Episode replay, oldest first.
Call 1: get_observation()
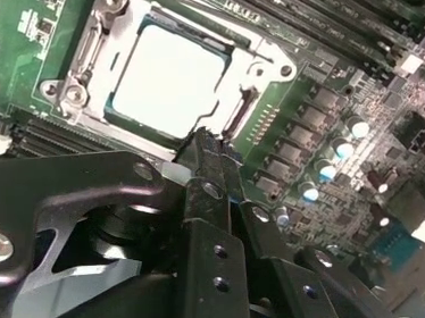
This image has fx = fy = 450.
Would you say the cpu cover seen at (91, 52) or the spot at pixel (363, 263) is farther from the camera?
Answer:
the spot at pixel (363, 263)
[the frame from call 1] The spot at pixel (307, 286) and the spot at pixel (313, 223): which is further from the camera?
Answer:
the spot at pixel (313, 223)
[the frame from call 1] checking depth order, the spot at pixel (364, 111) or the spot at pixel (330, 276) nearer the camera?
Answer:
the spot at pixel (330, 276)
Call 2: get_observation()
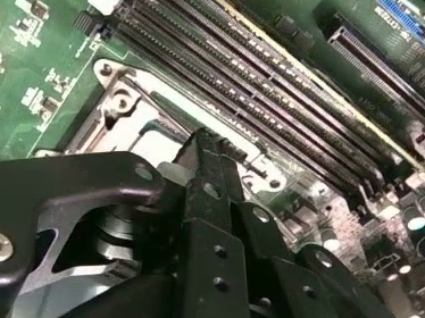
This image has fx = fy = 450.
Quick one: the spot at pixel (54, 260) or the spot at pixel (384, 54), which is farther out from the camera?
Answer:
the spot at pixel (384, 54)
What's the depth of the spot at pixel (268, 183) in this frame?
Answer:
~8.5 inches
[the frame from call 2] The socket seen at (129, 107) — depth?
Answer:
~7.3 inches
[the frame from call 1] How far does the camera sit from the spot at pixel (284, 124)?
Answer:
~8.8 inches
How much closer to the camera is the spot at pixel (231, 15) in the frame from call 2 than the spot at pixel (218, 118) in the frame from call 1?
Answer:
1.9 inches
